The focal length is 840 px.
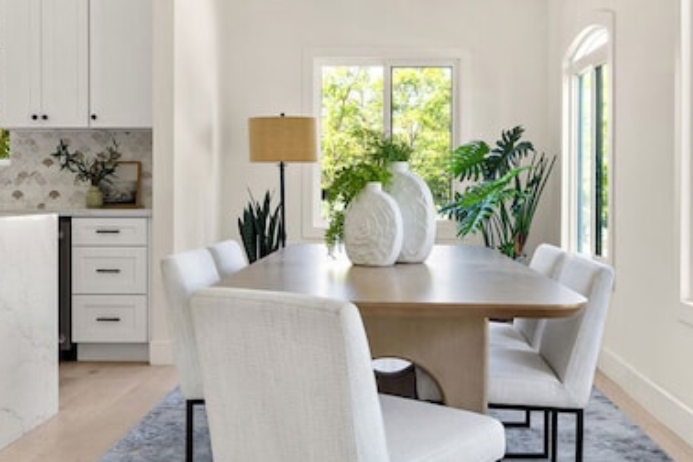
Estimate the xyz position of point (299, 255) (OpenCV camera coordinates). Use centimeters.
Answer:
(-17, 9, 319)

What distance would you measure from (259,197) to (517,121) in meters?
1.99

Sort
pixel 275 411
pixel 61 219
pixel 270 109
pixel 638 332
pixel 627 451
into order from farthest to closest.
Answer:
pixel 270 109 > pixel 61 219 > pixel 638 332 > pixel 627 451 > pixel 275 411

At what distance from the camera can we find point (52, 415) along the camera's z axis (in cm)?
375

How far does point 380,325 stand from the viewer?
2.29 m

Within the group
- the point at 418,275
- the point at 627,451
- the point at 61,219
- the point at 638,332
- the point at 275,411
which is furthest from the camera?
the point at 61,219

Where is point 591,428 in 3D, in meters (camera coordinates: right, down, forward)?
(1.02, 0.82, 3.46)

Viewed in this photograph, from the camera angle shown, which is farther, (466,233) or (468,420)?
(466,233)

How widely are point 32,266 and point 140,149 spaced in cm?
214

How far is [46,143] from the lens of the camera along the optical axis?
218 inches

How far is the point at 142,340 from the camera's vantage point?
16.3 ft

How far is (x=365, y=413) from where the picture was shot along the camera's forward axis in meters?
1.50

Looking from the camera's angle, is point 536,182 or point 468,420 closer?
point 468,420

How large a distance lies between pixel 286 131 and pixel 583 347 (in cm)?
325

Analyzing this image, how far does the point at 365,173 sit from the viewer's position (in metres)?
2.67

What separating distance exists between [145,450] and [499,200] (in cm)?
309

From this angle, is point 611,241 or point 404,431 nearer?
point 404,431

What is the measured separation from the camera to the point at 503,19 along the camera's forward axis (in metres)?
6.09

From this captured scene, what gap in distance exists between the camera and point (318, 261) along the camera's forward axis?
294 centimetres

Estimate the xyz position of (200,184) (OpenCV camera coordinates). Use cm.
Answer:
(-94, -30, 546)

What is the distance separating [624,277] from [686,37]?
1.39m

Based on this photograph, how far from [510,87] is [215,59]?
2144mm

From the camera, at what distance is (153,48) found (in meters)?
4.86
